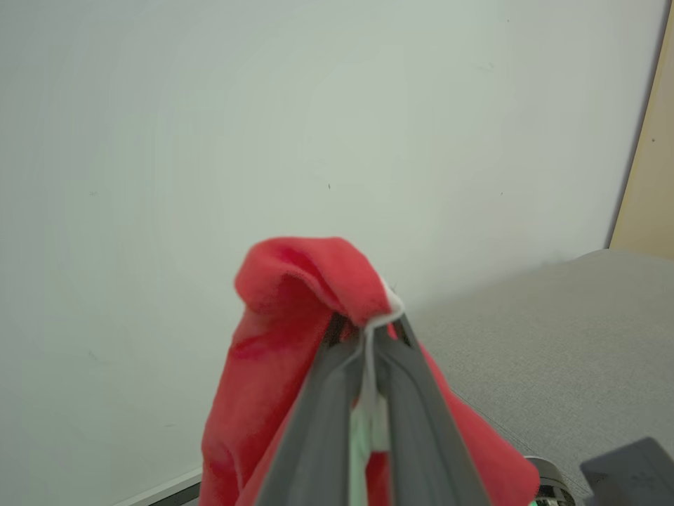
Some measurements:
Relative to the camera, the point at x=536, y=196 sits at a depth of 101.2cm.
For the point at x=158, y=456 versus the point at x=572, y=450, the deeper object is the point at x=158, y=456.
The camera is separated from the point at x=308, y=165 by 62.2cm.
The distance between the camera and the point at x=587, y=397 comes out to 46.1cm.
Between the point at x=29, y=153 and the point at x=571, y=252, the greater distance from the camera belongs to the point at x=571, y=252.
